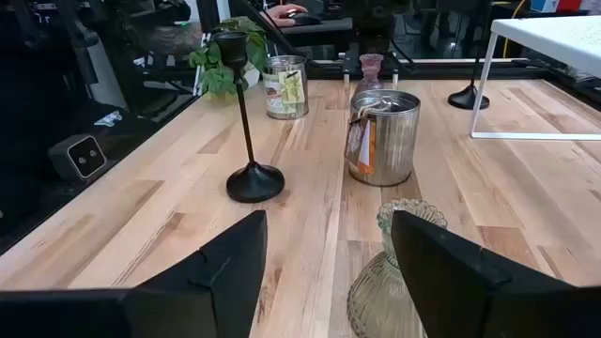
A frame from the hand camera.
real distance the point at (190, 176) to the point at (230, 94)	31cm
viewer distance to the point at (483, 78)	42cm
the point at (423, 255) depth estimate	8cm
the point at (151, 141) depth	49cm
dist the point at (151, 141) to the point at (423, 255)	50cm
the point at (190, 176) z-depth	39cm
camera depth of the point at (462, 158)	40cm
